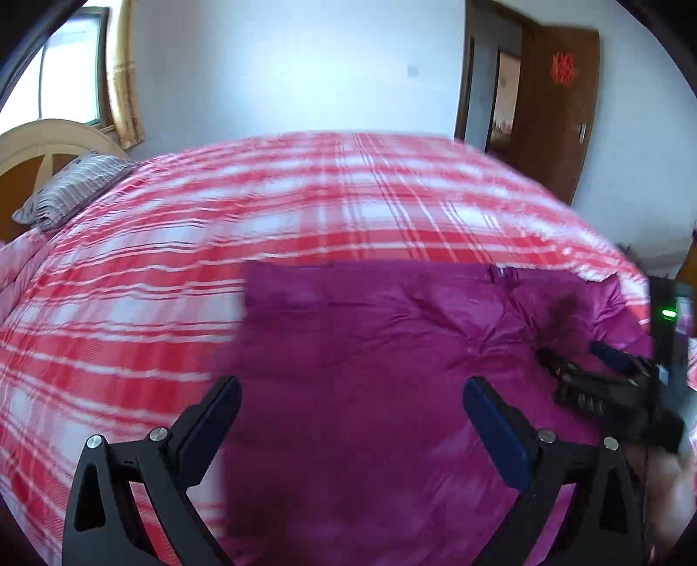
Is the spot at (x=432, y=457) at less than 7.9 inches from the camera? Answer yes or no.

Yes.

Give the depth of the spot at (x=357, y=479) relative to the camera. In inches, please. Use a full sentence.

The z-distance from the camera to the spot at (x=357, y=479) is 5.1 inches.

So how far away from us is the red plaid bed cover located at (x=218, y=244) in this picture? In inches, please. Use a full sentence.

The estimated depth of the red plaid bed cover located at (x=218, y=244) from the camera is 13.2 inches.

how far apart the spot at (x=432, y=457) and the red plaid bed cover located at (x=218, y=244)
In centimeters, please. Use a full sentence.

A string stretched from the spot at (x=432, y=457) to the red plaid bed cover located at (x=218, y=244) would measure 35.1 centimeters.

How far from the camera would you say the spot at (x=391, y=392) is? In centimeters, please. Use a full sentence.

The range from the camera to the spot at (x=391, y=392) is 17.0 centimeters.

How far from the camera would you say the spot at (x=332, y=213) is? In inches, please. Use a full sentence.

In this image, the depth of the spot at (x=332, y=213) is roughly 15.0 inches.

